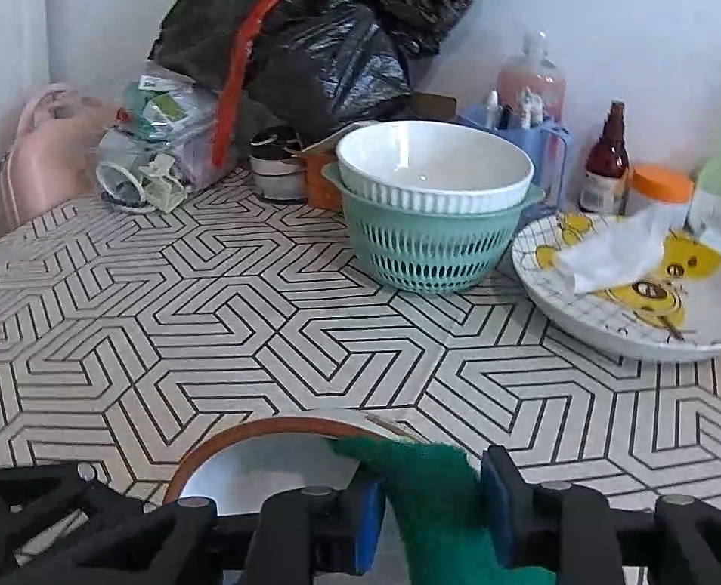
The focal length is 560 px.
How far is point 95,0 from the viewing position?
0.789 metres

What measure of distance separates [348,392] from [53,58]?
945 millimetres

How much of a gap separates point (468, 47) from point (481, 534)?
22.30 inches

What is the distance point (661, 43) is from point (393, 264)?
1.235ft

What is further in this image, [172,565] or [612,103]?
[612,103]

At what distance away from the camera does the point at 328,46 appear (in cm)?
48.6

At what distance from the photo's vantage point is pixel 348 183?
38.3 centimetres

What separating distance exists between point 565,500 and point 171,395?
293mm

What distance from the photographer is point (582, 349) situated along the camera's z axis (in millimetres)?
363

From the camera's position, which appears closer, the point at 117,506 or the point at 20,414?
the point at 117,506

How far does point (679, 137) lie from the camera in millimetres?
513

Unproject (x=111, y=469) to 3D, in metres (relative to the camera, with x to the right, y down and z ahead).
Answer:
(-0.141, 0.095, 0.280)

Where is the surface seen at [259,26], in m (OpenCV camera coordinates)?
(-0.102, -0.255, 0.494)

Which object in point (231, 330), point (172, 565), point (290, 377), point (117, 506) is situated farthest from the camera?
point (231, 330)

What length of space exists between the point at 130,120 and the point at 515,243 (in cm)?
41.7

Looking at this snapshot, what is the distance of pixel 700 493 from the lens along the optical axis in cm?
25.1

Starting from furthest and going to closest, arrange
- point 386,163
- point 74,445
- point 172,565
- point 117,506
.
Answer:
point 386,163 → point 74,445 → point 117,506 → point 172,565

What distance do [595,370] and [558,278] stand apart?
102mm

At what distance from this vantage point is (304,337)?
0.381 meters

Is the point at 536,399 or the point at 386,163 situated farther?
the point at 386,163

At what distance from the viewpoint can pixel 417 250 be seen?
1.232 feet

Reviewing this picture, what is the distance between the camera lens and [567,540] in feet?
0.233

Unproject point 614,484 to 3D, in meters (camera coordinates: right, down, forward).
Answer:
(0.133, 0.102, 0.263)
